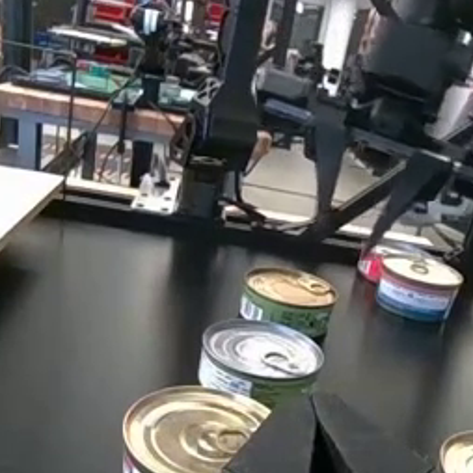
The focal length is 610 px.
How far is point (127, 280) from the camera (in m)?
0.574
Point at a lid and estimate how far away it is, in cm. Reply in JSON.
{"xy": [259, 349], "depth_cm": 41.1}
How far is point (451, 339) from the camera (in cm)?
58.6
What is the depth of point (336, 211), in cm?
74.8
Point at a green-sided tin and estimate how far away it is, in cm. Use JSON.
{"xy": [287, 297], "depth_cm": 53.3}
